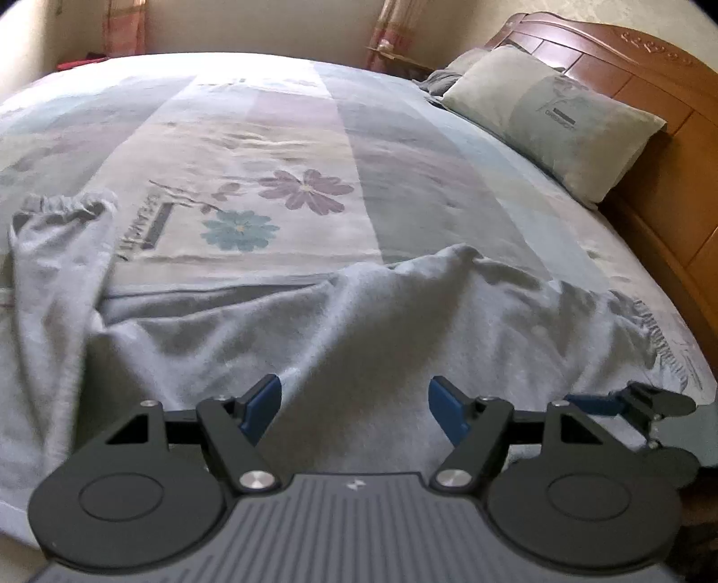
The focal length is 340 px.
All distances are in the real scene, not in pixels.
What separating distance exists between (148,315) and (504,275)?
32.4 centimetres

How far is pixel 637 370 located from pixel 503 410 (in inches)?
14.19

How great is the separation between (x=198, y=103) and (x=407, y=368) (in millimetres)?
590

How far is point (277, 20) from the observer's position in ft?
5.200

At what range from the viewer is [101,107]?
1.400ft

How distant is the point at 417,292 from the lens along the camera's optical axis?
254 mm

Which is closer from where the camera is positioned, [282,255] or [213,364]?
[213,364]

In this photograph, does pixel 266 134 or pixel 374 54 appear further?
pixel 374 54

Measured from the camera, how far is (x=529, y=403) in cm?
23.3

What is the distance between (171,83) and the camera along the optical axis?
0.571 m

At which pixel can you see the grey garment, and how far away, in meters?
(359,341), 0.209 meters

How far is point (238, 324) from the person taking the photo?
218 millimetres

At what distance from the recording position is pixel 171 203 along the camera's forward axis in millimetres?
293

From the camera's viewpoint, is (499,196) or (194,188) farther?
(499,196)

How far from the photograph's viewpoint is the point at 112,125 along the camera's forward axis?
380 mm

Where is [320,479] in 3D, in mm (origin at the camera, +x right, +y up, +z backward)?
(-7, -35, -60)

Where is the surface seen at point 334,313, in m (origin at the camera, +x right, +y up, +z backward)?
(-0.013, -0.007, -0.222)

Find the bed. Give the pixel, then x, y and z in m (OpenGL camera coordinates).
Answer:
(404,148), at (0.084, 0.262, -0.524)

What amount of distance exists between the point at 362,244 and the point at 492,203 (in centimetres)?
27.6
